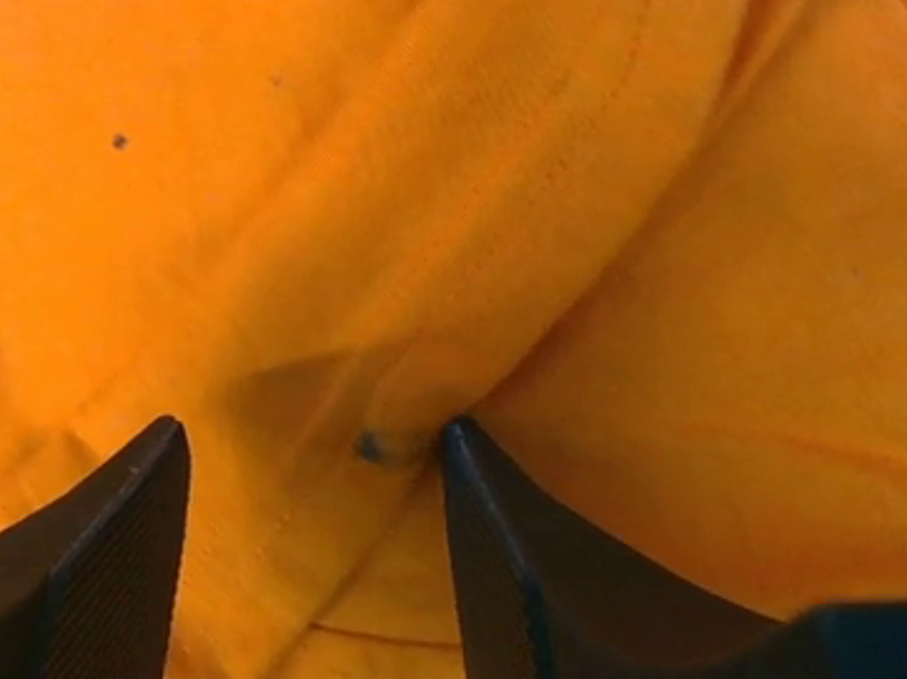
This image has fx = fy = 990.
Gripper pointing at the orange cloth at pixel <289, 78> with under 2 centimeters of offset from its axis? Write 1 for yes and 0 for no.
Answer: 0
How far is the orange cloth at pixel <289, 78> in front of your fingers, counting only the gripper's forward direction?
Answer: 0.041 meters or so.
